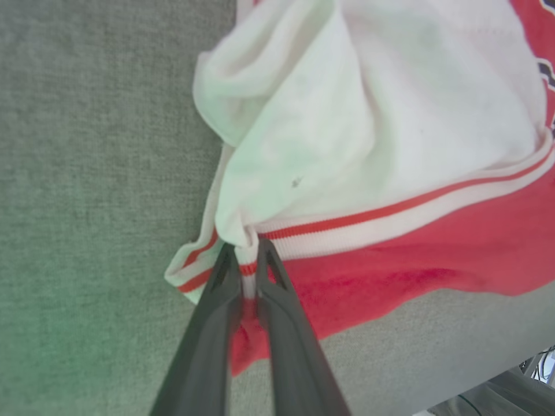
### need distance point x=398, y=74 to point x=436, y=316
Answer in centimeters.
Around 14.5 cm, point to point.

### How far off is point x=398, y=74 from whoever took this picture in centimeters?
9.6 cm, roughly.

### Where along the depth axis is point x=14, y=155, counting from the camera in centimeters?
I'd estimate 6.3 cm.

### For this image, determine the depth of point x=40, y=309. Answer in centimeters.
The depth is 7.5 cm.

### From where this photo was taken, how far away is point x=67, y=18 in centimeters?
Point x=67, y=18 sits about 6.2 cm away.

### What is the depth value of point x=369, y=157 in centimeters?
Maybe 10.1 cm.

